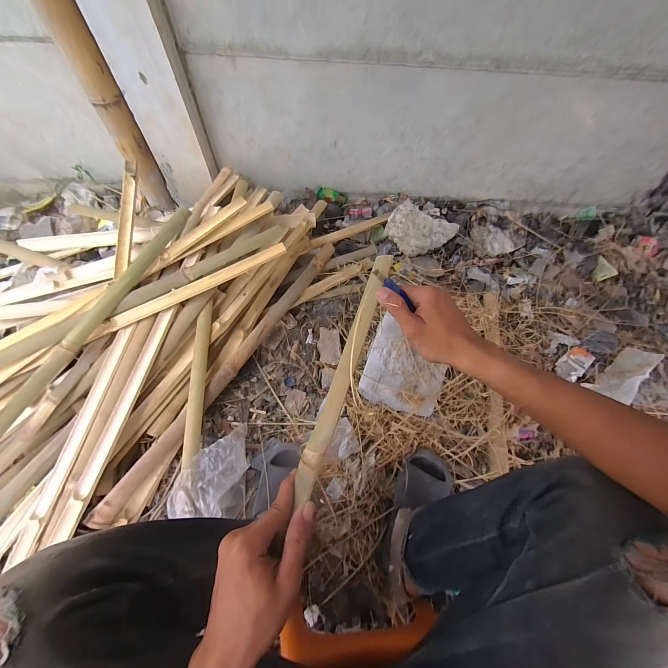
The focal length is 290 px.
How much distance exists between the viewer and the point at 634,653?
9.83 inches

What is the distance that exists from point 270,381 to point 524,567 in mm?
637

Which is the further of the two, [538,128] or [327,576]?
[538,128]

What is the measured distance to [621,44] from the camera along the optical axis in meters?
0.706

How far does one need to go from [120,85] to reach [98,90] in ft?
0.187

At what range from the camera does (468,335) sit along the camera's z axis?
336mm

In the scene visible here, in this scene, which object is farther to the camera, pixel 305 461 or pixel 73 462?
pixel 73 462

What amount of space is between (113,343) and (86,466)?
0.274 metres

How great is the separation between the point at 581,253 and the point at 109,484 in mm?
1539

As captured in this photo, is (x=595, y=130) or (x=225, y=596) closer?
(x=225, y=596)

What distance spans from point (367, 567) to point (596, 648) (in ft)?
1.567

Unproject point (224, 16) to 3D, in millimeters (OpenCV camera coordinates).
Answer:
(-264, -765, 704)

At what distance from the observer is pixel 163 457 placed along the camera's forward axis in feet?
2.202

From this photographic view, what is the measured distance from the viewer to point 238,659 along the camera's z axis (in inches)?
9.31

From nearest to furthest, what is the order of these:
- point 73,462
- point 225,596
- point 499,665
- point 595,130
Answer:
point 225,596 < point 499,665 < point 73,462 < point 595,130

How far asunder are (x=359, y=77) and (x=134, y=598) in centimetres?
111.5

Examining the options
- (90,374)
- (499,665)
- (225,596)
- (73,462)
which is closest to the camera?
(225,596)

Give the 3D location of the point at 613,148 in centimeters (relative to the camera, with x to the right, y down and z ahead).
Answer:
(89.2, -59.2, 93.2)

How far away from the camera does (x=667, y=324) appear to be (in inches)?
36.31

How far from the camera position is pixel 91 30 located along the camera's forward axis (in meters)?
0.688

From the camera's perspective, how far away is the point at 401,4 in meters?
0.677

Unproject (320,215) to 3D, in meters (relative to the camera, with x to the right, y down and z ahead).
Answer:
(-0.049, -0.434, 1.069)

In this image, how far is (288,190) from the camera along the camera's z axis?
3.577 feet
